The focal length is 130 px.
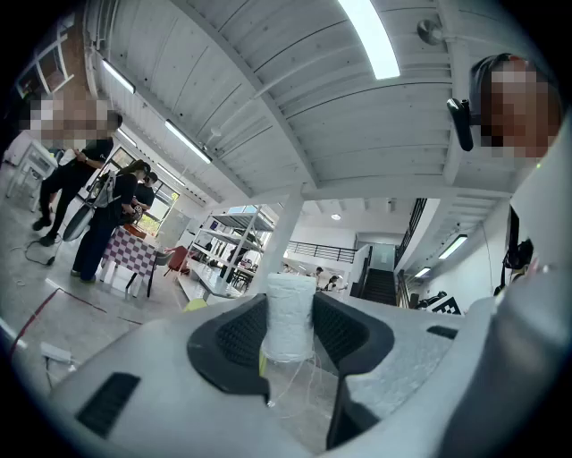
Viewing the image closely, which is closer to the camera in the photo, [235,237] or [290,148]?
[290,148]

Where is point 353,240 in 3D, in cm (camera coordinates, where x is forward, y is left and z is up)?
(761.5, -396.5, -76.3)

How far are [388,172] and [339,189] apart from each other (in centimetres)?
82.6

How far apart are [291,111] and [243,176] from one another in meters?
2.082

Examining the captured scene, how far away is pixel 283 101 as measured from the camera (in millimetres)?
1356

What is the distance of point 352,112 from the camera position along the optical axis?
47.49 inches

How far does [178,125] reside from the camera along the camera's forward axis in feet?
6.439

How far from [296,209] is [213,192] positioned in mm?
3663

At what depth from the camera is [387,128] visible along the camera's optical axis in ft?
3.866

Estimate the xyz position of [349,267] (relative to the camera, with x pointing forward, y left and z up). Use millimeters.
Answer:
(6962, -3422, -2247)

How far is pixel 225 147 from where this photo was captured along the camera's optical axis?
7.933 feet

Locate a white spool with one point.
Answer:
[290,316]

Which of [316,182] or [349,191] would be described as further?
[316,182]

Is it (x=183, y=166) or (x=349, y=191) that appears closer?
(x=349, y=191)

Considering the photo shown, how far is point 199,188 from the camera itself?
4.149 metres

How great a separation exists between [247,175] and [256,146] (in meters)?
1.004

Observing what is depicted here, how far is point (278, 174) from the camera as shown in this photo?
272.6 cm

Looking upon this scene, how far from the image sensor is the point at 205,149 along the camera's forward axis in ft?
6.863
